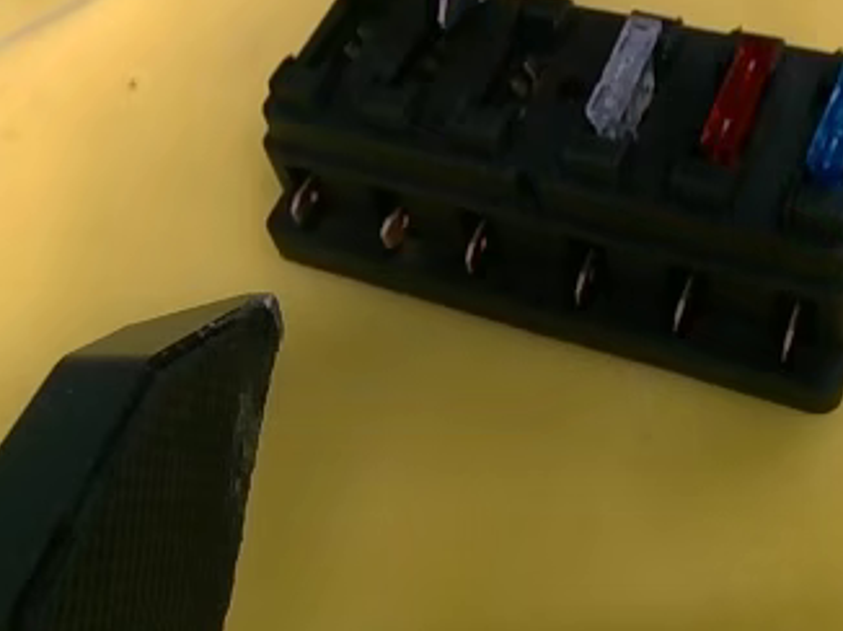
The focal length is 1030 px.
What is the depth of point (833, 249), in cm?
13.2
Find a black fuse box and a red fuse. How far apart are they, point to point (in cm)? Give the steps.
Black fuse box: at (730, 236), depth ~ 13.6 cm
Red fuse: at (730, 117), depth ~ 14.1 cm
Offset in the image plane ~ 1.6 cm
Depth offset = 14.1 - 13.6 = 0.5 cm
Distance = sqrt(offset in the image plane**2 + depth offset**2) = sqrt(1.6**2 + 0.5**2) = 1.7 cm
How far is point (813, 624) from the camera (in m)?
0.129
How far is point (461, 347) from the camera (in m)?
0.160
